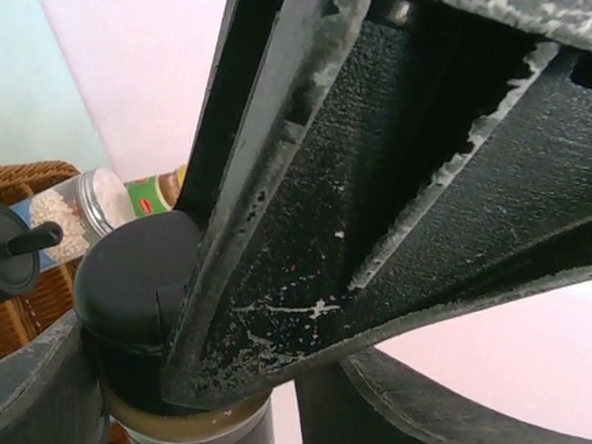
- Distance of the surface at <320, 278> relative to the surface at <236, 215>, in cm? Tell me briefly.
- roughly 2.0 cm
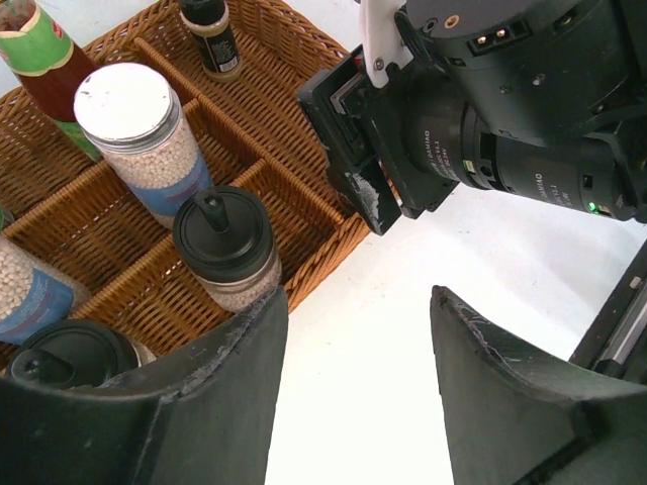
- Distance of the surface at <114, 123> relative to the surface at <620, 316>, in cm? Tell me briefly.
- roughly 45.6 cm
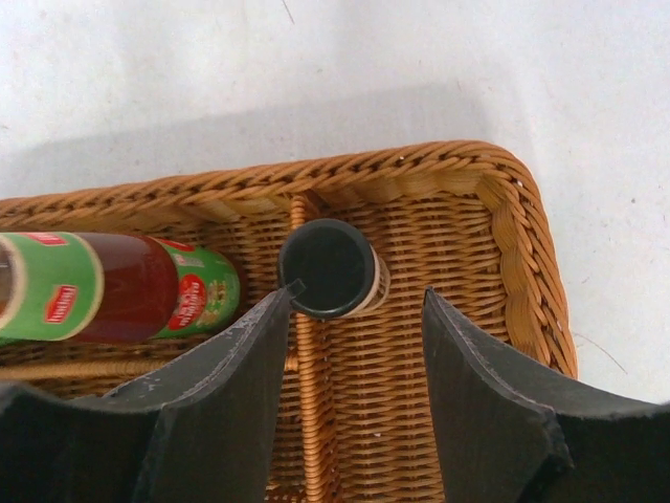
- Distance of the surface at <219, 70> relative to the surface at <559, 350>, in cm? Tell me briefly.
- roughly 28.8 cm
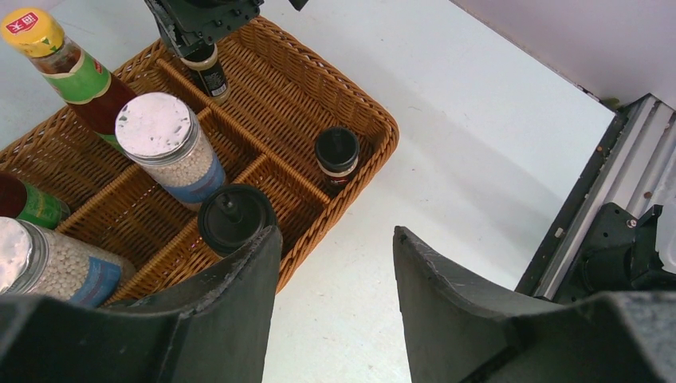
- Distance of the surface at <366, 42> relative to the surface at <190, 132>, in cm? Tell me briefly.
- roughly 33.3 cm
